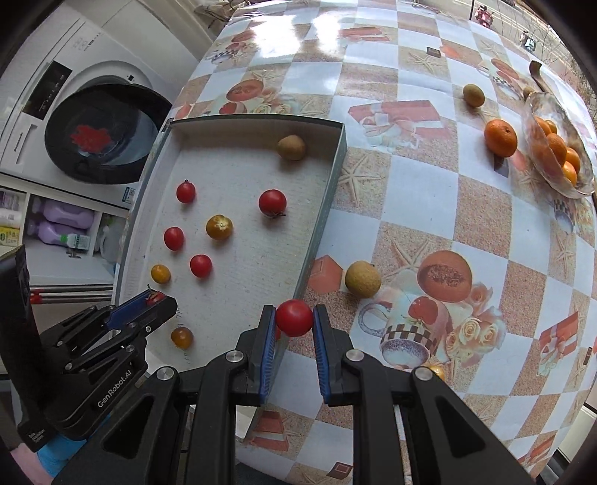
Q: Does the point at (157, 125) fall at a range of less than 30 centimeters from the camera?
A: no
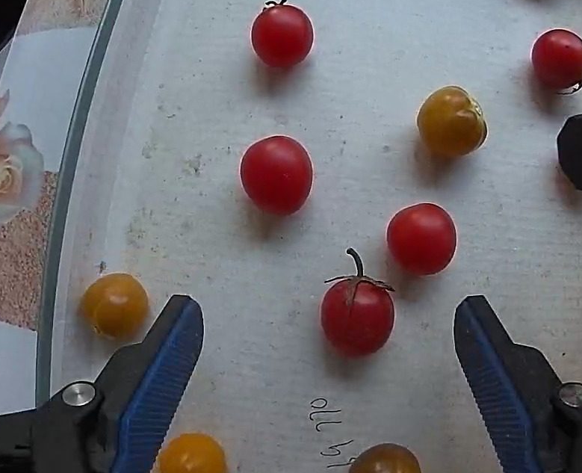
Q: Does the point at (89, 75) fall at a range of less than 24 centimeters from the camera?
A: yes
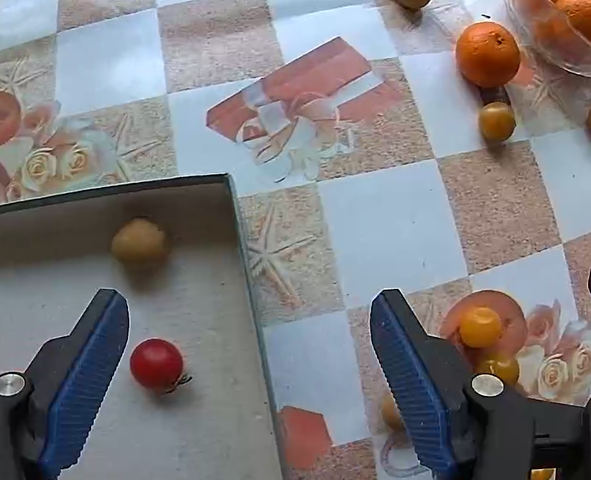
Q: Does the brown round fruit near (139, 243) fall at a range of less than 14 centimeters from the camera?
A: no
